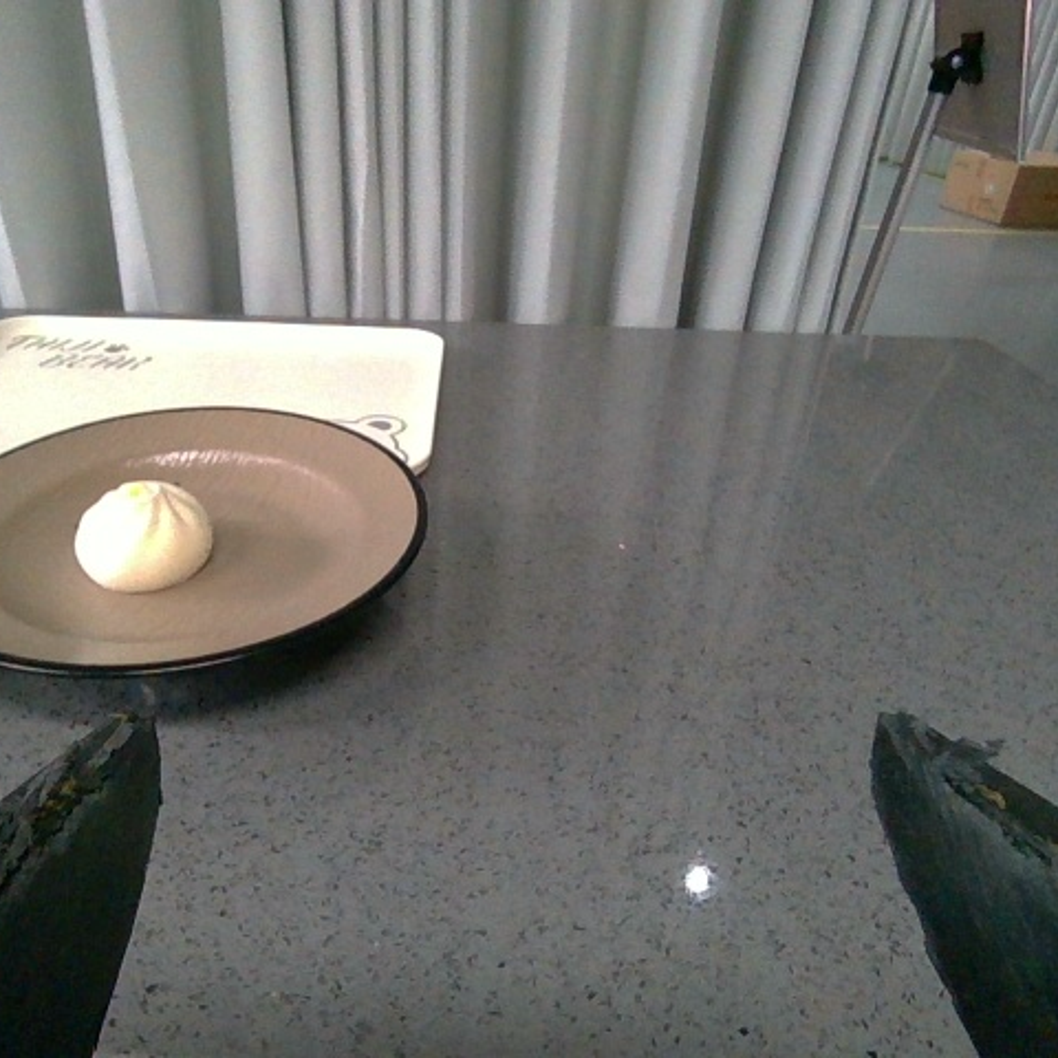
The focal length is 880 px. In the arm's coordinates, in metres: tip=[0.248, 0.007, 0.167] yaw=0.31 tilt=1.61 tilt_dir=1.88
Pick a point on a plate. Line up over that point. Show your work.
Plate: pixel (316, 508)
Spot straight below the gripper: below the image
Gap right in the image ≈ -0.065 m
Gap up in the image ≈ 0.313 m
Image right, in the arm's axes = (cos(yaw), sin(yaw)) = (cos(0.31), sin(0.31)) = (0.952, 0.305)
Image up, in the arm's axes = (-sin(yaw), cos(yaw)) = (-0.305, 0.952)
Move = gap right * image right + gap up * image up = -0.065 * (0.952, 0.305) + 0.313 * (-0.305, 0.952) = (-0.157, 0.278) m
Target = tip + move = (0.248, 0.007) + (-0.157, 0.278) = (0.091, 0.285) m
Distance to move = sqrt((-0.157)^2 + 0.278^2) = 0.319 m
Already lined up (within 0.02 m)? 0.319 >= 0.02, so no
